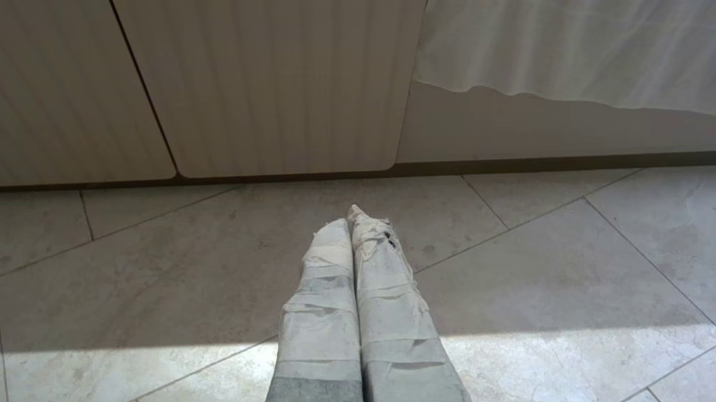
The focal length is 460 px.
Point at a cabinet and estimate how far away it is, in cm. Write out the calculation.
Position in the image: (278, 85)
Edges: (148, 89), (408, 89)
Size in the image = 408 − 148 = 260 px
Actual size ≈ 41.5 cm
Depth = focal length × actual size ÷ size in the image = 460 × 41.5 ÷ 260 = 73.4 cm
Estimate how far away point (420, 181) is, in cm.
94.6
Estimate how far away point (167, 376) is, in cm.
73.7
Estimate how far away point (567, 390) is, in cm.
71.4
